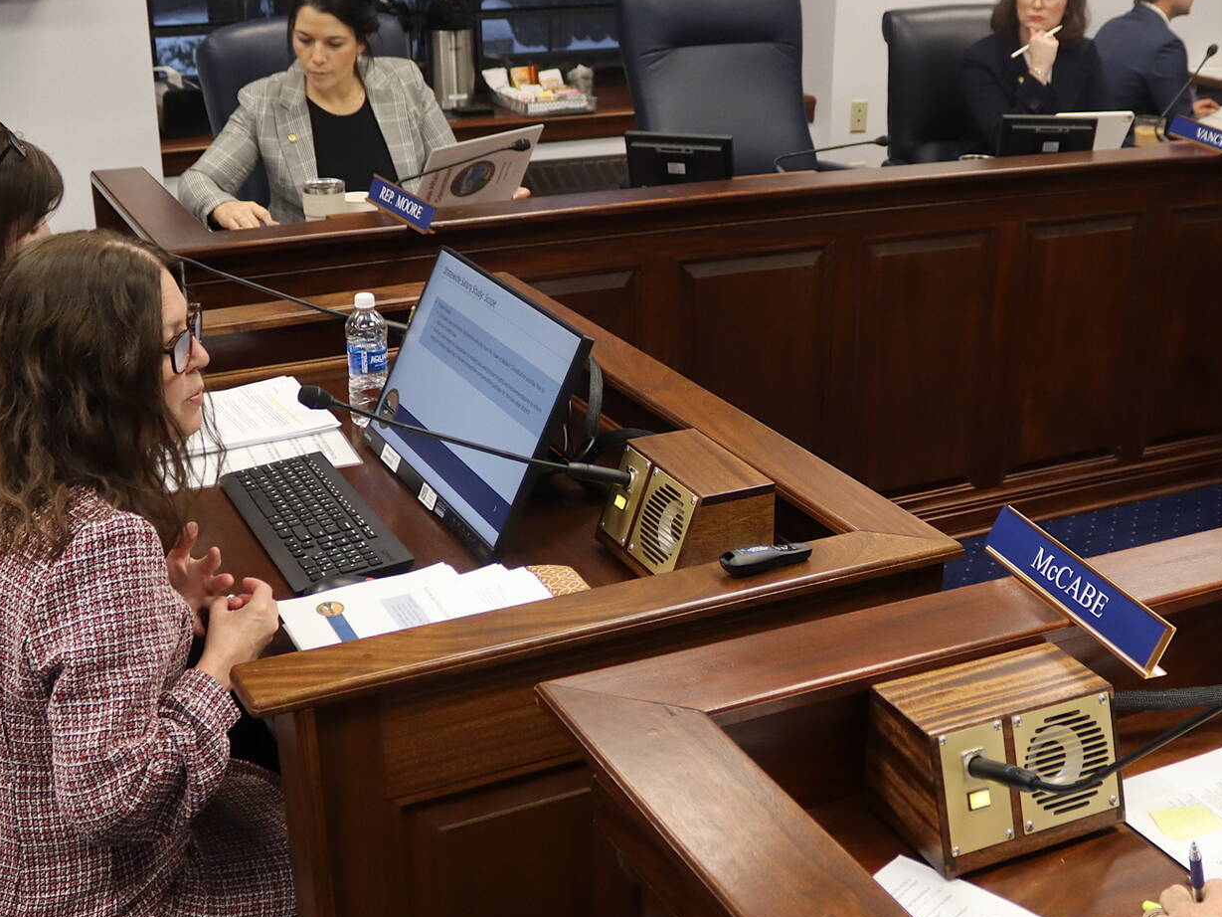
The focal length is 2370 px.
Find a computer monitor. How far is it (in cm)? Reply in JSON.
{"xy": [476, 397], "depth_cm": 253.3}
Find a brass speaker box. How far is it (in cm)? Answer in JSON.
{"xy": [999, 728], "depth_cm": 192.4}
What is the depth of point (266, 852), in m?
2.23
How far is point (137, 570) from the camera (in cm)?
201.9
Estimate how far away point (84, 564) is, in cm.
199.5
